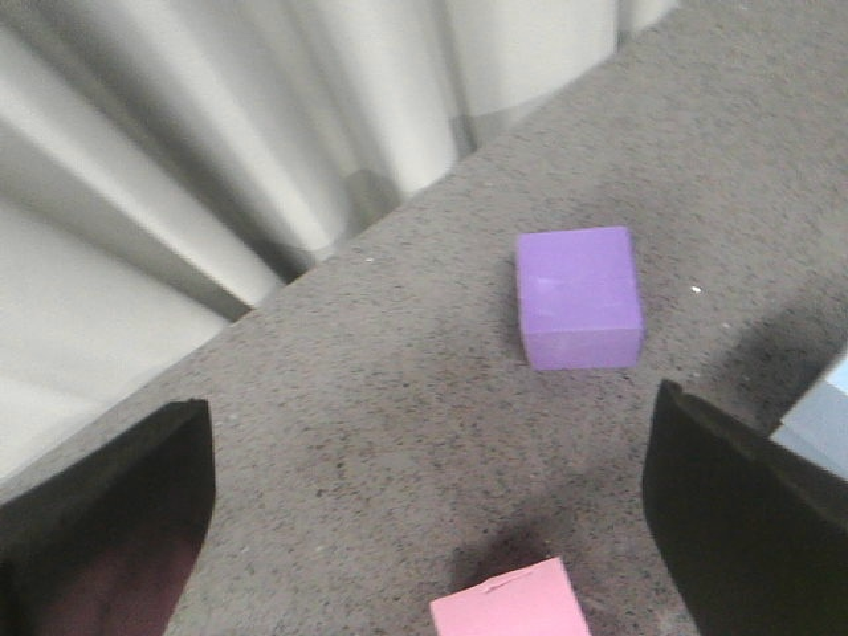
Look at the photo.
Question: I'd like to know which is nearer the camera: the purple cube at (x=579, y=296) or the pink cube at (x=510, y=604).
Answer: pink cube

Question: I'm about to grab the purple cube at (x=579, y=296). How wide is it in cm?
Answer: 6.0

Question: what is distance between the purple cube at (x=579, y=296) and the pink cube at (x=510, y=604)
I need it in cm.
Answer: 14.8

